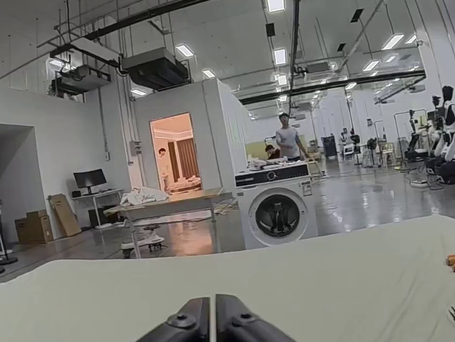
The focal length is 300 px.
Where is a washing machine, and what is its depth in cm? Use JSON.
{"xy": [276, 195], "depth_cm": 230.0}
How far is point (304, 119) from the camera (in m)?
8.185
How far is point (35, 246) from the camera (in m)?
4.985
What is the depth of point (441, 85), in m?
5.391
